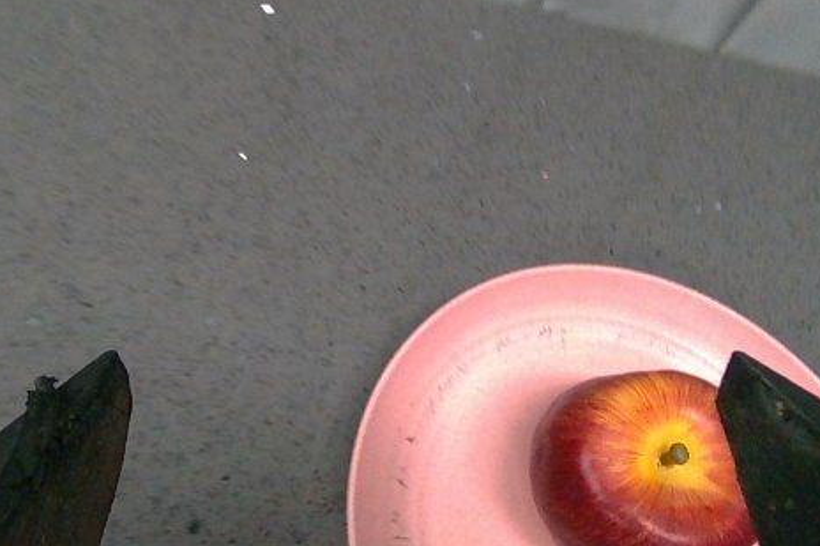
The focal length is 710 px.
How far must you still advance to be level with the plate at (456,493)?
11.8 centimeters
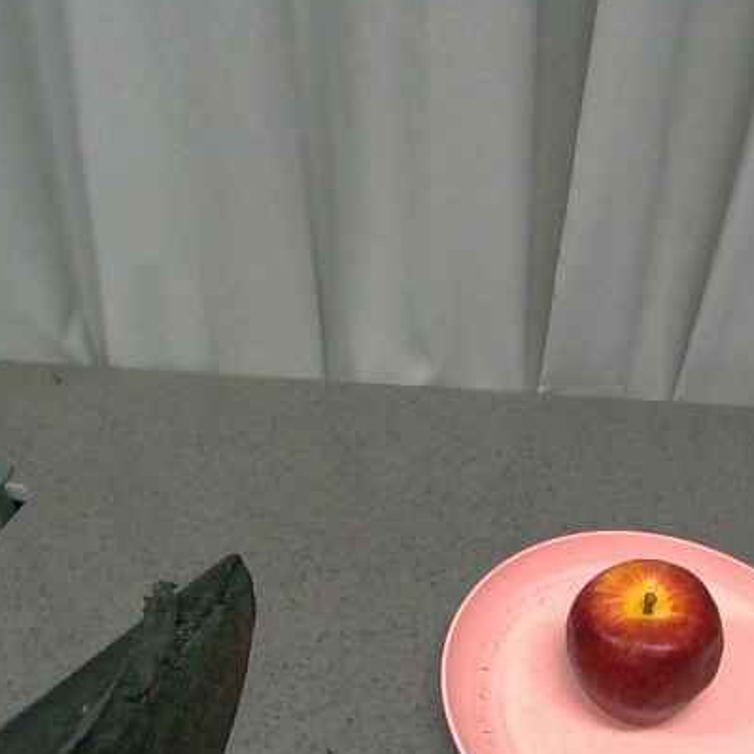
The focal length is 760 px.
How far must you still advance to be level with the apple?
19.0 centimeters
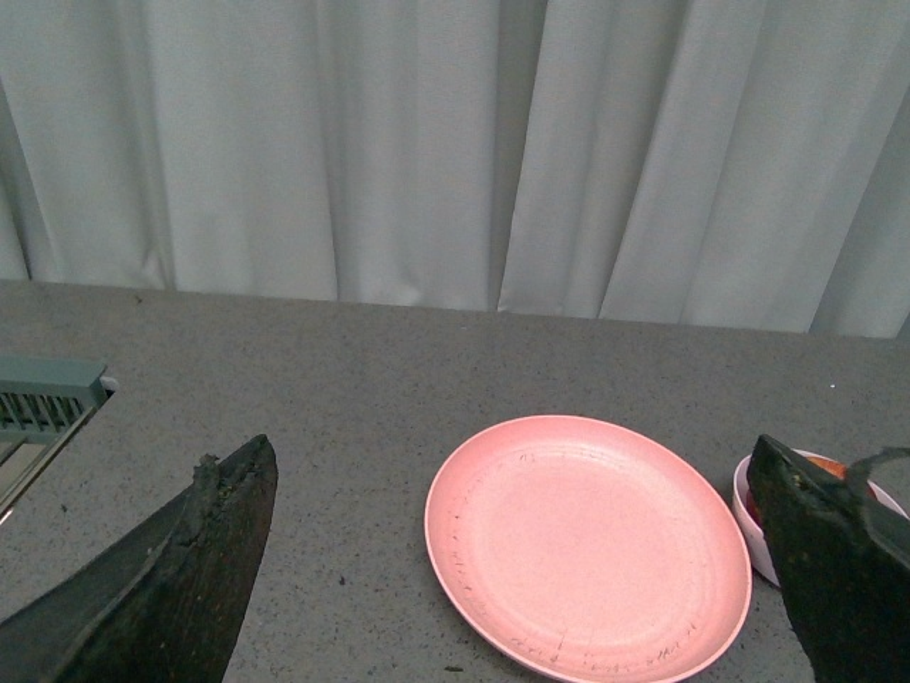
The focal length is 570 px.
How far must you still advance to be level with the plate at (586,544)?
21.0 centimeters
